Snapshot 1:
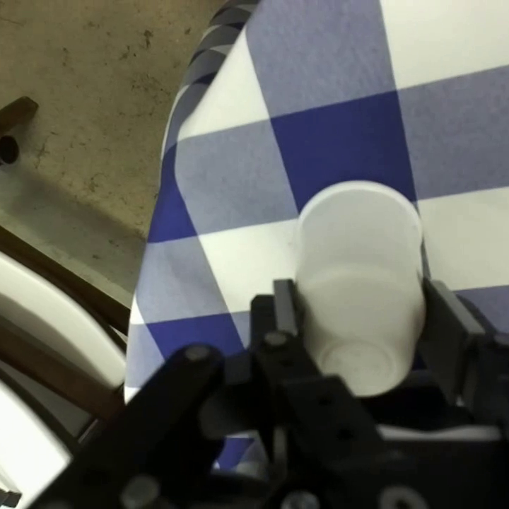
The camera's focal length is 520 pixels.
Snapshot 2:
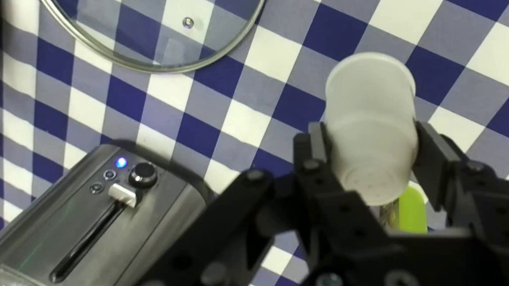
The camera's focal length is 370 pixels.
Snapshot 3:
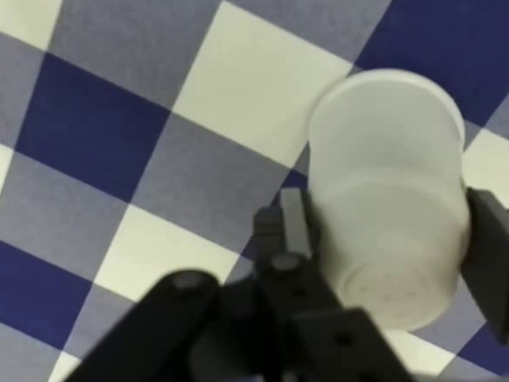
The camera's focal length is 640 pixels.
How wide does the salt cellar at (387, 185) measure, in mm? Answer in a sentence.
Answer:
I'd say 37 millimetres.
